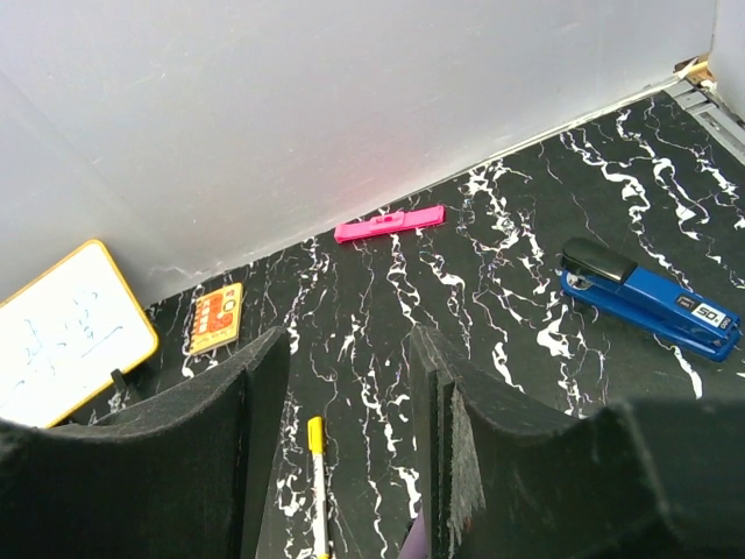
(1) Which way should the camera pan to push the blue stapler further from the centre of the view, right or left?
A. right
B. left
Solution: B
(2) Assuming x increases rightward, does the blue stapler have a larger x-coordinate than the image's centre pixel?
A. yes
B. no
Solution: A
(3) If the yellow pen cap at pixel (317,424) switched sides relative to the gripper, would it end up on the camera's left?
A. no
B. yes
Solution: A
